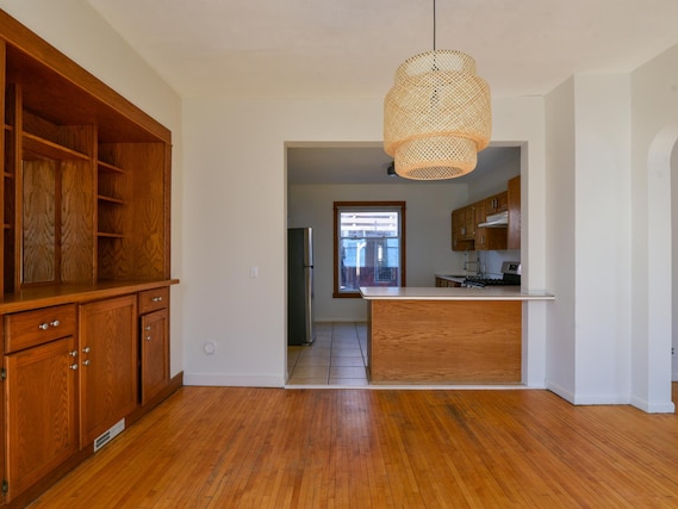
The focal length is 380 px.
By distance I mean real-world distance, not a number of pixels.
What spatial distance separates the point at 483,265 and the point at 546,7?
461cm

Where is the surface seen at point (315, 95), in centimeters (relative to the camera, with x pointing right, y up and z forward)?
(-21, 140, 337)

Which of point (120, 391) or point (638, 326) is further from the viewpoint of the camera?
point (638, 326)

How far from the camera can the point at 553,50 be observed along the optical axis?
267 cm

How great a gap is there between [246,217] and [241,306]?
0.81 meters

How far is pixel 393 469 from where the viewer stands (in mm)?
2109

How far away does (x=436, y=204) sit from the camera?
6.87 metres

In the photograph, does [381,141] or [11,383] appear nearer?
[11,383]

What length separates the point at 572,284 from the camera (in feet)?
10.1

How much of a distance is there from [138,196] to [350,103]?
1.99m

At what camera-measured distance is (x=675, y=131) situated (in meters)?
2.77

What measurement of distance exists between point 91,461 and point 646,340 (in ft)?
12.5

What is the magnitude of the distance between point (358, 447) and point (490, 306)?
183 centimetres

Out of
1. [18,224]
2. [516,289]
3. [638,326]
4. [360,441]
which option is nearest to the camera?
[18,224]

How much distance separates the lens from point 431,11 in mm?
2213

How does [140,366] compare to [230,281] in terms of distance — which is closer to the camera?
[140,366]

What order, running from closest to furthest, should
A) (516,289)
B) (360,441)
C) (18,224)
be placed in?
1. (18,224)
2. (360,441)
3. (516,289)

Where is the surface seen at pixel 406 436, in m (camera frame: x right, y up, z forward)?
(0.44, -1.18, 2.49)

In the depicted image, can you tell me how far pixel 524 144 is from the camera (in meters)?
3.47

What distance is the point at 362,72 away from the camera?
9.64 ft

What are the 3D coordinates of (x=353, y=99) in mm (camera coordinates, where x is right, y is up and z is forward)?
(125, 1387, 3425)

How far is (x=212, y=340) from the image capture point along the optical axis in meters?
3.44

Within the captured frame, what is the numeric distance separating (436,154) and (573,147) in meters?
1.90
